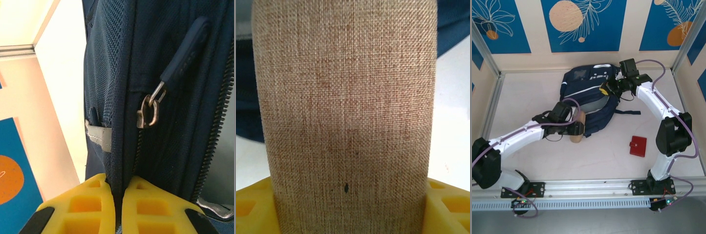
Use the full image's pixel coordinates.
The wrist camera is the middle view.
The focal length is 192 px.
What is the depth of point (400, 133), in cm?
6.5
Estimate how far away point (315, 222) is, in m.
0.071
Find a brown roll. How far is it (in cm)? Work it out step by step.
Pixel: (345, 107)
Endpoints: (262, 117), (432, 117)
Size in the image = 432 - 262 = 170 px
Physical size ≈ 6.0 cm
Depth = focal length * physical size / size in the image = 192 * 6.0 / 170 = 6.8 cm
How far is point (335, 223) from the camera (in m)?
0.071
